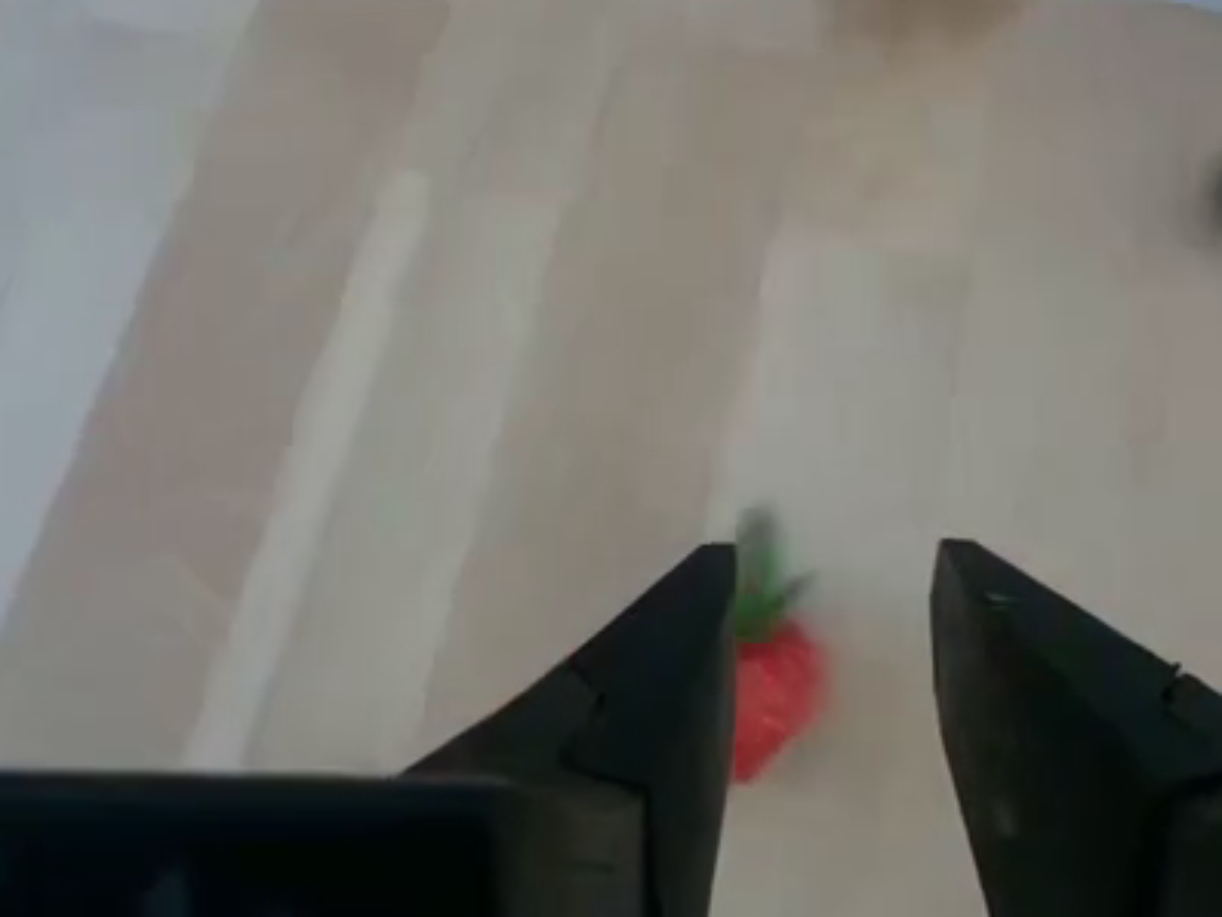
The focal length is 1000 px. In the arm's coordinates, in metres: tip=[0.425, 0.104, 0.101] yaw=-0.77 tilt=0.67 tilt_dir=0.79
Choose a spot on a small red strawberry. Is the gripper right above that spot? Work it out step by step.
Small red strawberry: pixel (777, 693)
Where the gripper would land: (800, 659)
Offset right in the image ≈ -0.004 m
Offset up in the image ≈ -0.006 m
Image right, in the arm's axes = (cos(yaw), sin(yaw)) = (cos(-0.77), sin(-0.77)) = (0.718, -0.696)
Image up, in the arm's axes = (-sin(yaw), cos(yaw)) = (0.696, 0.718)
Move = offset right × image right + offset up × image up = -0.004 × (0.718, -0.696) + (-0.006) × (0.696, 0.718) = (-0.007, -0.002) m
Goal = tip + move = (0.425, 0.104) + (-0.007, -0.002) = (0.418, 0.102) m
Length of the move = √((-0.007)² + (-0.002)²) = 0.007 m
Lined up (within 0.02 m)? 0.007 < 0.02, so yes
